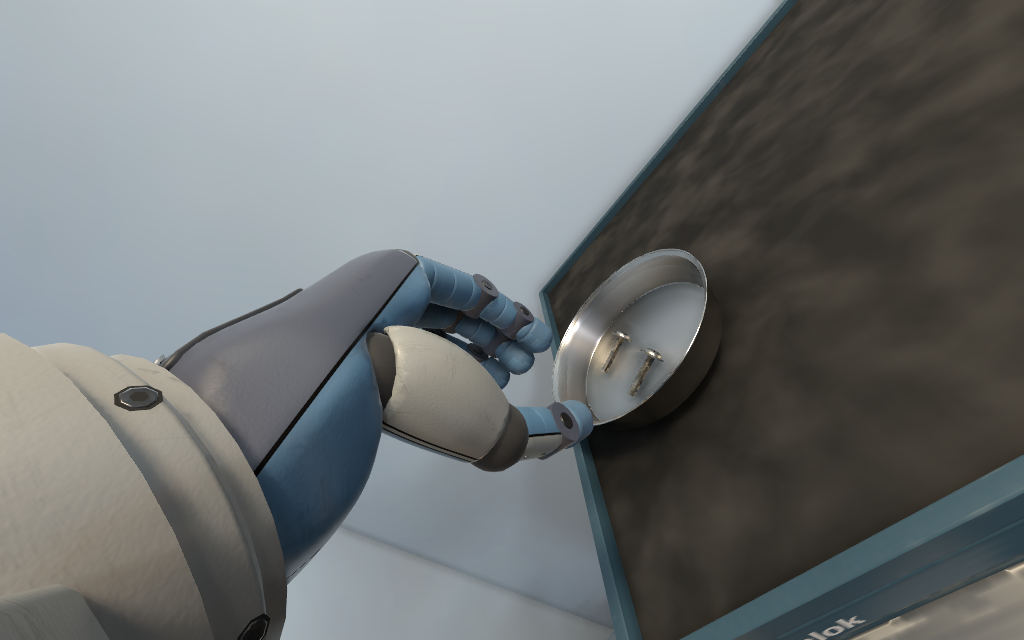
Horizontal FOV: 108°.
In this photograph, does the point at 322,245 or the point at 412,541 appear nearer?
the point at 322,245

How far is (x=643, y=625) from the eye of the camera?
19.2 cm

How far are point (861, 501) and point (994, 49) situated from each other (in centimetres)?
25.6

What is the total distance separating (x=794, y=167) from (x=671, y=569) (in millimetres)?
289

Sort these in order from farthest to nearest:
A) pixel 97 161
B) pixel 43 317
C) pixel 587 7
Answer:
pixel 43 317 → pixel 97 161 → pixel 587 7

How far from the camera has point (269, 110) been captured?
0.457 metres

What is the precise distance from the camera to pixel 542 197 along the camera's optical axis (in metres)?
0.514

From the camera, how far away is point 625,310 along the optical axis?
0.342 metres

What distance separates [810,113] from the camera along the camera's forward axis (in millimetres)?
296

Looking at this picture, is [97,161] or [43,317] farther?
[43,317]

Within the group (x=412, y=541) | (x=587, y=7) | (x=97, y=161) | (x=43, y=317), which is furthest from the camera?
(x=412, y=541)

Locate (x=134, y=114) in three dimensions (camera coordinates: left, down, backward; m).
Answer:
(0.462, -0.252, -0.455)

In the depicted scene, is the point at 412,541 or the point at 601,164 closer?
the point at 601,164

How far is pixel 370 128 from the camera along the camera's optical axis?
1.540ft

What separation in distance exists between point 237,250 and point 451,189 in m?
0.325

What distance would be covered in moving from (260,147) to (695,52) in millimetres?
550

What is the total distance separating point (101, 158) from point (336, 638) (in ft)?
2.783

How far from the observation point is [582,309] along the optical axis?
1.152ft

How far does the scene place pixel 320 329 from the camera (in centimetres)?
7.0

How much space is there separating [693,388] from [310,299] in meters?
0.220

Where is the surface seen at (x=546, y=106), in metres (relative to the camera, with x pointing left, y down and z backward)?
(-0.043, -0.266, -0.463)

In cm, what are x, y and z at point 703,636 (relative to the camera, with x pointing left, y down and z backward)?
(-8.2, 13.5, -15.9)

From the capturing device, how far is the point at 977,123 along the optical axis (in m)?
0.188
